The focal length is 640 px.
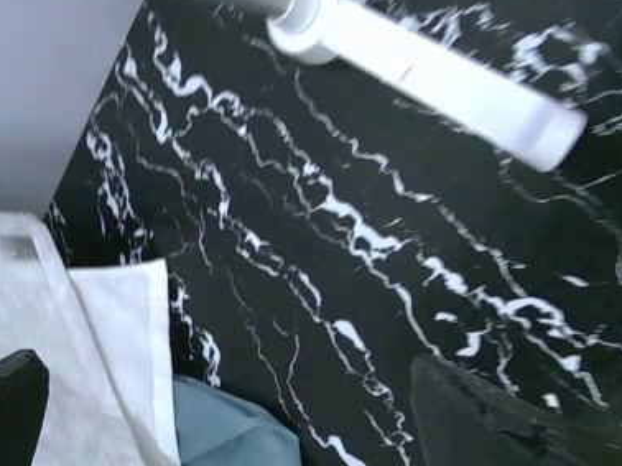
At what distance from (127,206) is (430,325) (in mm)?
297

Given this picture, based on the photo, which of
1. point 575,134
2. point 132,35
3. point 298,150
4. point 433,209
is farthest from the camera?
point 132,35

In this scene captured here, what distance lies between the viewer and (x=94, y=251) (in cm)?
57.1

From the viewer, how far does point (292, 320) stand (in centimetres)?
42.6

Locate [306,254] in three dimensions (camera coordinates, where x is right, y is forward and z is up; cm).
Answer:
(-0.3, 42.2, -1.4)

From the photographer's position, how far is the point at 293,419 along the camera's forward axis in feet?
1.375

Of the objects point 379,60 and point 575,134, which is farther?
point 379,60

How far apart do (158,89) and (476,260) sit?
0.306m

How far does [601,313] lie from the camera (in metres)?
0.314

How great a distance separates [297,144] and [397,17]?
0.098 metres

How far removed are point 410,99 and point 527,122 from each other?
8.3 centimetres

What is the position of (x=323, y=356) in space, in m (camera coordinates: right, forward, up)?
(0.007, 0.409, -0.079)

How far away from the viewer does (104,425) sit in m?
0.429

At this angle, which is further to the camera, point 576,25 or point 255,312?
point 255,312

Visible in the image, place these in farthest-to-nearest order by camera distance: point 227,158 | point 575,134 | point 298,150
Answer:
point 227,158
point 298,150
point 575,134

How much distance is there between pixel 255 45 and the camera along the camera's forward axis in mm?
463

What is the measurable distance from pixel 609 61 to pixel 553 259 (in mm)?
95

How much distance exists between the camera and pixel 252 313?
448 millimetres

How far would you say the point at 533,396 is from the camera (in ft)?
1.079

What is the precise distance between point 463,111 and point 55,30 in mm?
350

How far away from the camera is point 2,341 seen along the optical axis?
434 millimetres

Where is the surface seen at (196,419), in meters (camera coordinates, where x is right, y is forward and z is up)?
(-0.082, 0.444, -0.133)

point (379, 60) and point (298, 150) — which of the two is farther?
point (298, 150)
